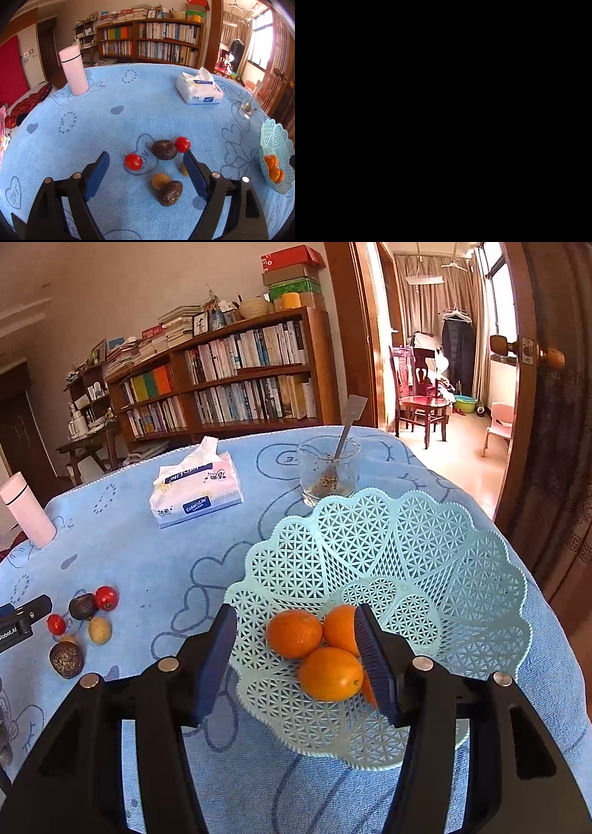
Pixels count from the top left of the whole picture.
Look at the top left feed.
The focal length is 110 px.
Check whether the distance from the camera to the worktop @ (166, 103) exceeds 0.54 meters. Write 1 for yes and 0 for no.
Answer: 0
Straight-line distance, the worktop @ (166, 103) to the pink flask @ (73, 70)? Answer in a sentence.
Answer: Going straight from the worktop @ (166, 103) to the pink flask @ (73, 70) covers 0.279 meters.
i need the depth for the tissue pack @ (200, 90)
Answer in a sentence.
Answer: In camera coordinates, the tissue pack @ (200, 90) has a depth of 0.261 meters.
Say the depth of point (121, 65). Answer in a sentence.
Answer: In this image, the depth of point (121, 65) is roughly 0.391 meters.
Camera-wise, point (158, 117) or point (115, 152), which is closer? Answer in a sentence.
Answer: Between point (158, 117) and point (115, 152), the one more in the foreground is point (115, 152).
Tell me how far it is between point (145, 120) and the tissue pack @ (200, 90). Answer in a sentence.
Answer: The 3D distance between point (145, 120) and the tissue pack @ (200, 90) comes to 0.162 meters.
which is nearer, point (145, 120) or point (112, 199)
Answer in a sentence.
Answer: Between point (112, 199) and point (145, 120), the nearer to the camera turns out to be point (112, 199).
